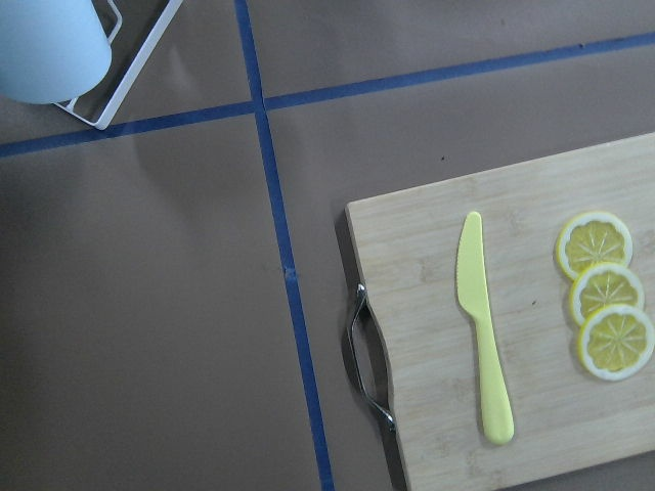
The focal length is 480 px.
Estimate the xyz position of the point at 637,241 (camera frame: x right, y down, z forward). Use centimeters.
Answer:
(24.1, -0.5, 37.0)

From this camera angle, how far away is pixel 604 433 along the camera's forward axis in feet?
1.209

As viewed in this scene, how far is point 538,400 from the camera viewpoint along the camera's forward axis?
36.6 centimetres

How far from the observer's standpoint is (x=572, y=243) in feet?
1.203

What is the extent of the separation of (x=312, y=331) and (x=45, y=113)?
270mm

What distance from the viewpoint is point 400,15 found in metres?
0.383

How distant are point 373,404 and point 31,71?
31.5cm

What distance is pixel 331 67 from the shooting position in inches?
14.98

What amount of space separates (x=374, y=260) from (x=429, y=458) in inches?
6.18

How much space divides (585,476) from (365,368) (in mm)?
195

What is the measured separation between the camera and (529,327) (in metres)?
0.366

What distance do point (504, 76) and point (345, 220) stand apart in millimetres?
174

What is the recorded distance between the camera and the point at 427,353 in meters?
0.364

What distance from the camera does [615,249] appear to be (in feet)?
1.203

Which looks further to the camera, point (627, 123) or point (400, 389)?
point (627, 123)

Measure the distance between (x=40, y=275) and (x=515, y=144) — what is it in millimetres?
388

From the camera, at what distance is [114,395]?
36.6 centimetres

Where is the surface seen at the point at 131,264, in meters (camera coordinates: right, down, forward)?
(-0.153, 0.013, 0.370)

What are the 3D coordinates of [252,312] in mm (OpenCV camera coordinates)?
(-59, 50, 372)
